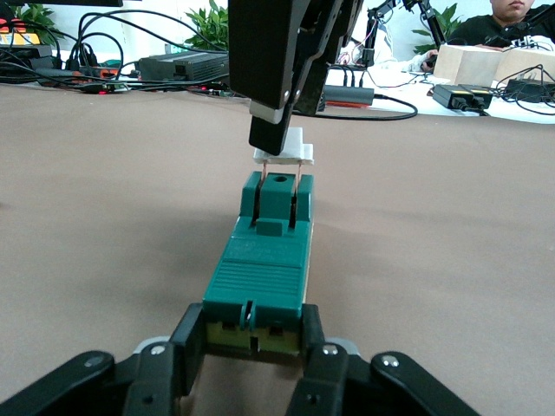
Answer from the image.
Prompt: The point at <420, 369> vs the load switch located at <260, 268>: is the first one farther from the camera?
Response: No

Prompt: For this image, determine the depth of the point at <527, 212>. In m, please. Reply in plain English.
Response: The estimated depth of the point at <527, 212> from the camera is 0.279 meters.

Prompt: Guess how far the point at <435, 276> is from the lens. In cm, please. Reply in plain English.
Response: The point at <435, 276> lies at roughly 20.5 centimeters from the camera.

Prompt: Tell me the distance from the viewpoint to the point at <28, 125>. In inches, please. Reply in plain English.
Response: From where the picture was taken, the point at <28, 125> is about 17.5 inches away.

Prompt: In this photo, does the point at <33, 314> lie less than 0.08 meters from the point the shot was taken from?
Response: No

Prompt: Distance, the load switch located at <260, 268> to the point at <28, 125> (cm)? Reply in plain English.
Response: In the real scene, the load switch located at <260, 268> and the point at <28, 125> are separated by 45.5 centimeters, point to point.

